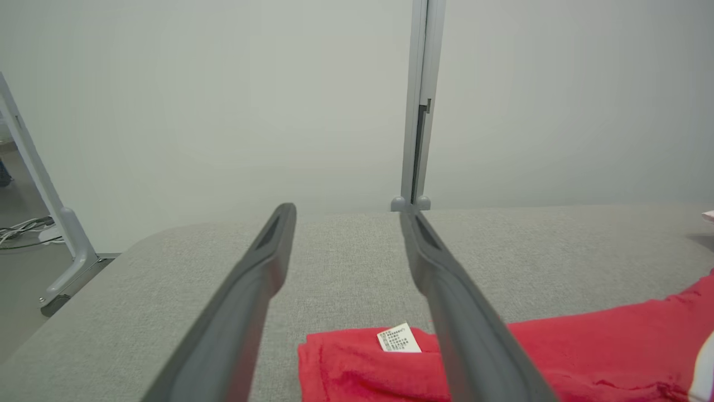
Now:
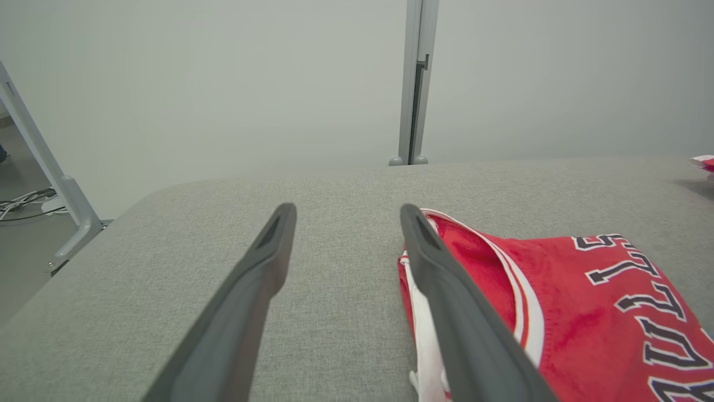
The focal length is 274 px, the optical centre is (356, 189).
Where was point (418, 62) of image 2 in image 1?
[420, 105]
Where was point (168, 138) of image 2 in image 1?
[170, 173]
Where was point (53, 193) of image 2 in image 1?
[52, 222]
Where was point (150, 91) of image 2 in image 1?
[155, 129]
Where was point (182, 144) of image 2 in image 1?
[184, 180]
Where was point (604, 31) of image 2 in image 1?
[604, 77]
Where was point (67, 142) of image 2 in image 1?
[69, 175]
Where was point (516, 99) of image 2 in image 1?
[518, 141]
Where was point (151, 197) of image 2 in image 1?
[146, 242]
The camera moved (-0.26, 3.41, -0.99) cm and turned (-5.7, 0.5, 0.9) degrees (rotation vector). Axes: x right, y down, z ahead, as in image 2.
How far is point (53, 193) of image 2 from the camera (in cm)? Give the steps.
Match in image 1: (52, 222)
Lens distortion: too large to triangulate
Depth ~ 94.3 cm
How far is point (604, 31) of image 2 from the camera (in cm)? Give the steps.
Match in image 1: (604, 77)
Lens distortion: too large to triangulate
Depth ~ 61.9 cm
